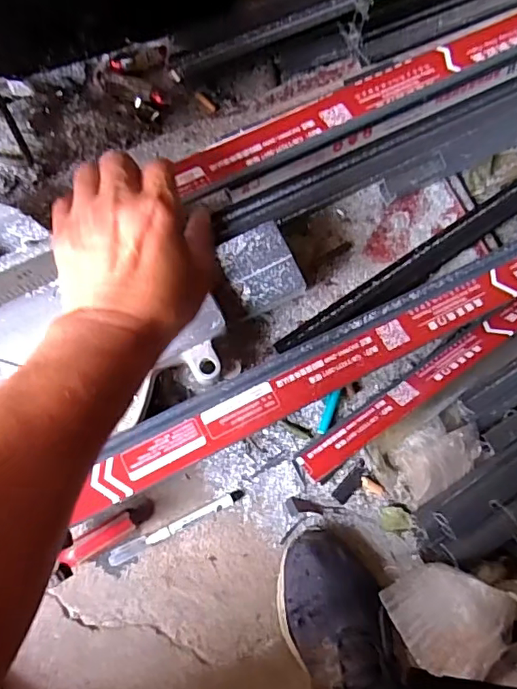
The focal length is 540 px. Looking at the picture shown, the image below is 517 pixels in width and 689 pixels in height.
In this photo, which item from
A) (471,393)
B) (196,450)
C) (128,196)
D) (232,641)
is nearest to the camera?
(128,196)

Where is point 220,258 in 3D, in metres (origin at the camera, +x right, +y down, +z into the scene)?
(-0.038, -0.088, 0.546)

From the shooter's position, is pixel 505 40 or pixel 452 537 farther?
pixel 452 537

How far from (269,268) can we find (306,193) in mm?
124

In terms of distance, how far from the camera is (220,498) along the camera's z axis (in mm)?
584

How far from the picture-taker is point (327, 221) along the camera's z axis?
618 millimetres

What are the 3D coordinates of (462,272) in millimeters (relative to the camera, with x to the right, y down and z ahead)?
(216, -76, 568)

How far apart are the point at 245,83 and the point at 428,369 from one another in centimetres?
41.3

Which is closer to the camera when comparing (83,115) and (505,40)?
(505,40)

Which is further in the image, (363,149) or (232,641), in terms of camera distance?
(363,149)

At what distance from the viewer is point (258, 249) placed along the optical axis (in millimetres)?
545

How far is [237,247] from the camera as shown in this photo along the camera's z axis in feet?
1.795

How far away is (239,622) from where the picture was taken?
56.9 centimetres

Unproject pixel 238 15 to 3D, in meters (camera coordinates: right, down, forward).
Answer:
(-0.024, -0.395, 0.643)

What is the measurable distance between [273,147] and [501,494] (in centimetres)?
42.8

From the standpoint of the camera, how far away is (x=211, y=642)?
1.845 ft

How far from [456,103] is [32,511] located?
2.111ft

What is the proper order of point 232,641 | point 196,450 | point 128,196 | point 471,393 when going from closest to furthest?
point 128,196 < point 196,450 < point 232,641 < point 471,393

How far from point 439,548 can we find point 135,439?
35.1 centimetres

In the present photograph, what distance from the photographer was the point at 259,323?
587 millimetres

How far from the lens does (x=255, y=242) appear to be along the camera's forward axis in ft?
1.794

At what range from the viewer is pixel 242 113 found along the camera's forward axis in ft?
2.045

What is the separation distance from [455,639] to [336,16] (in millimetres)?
678
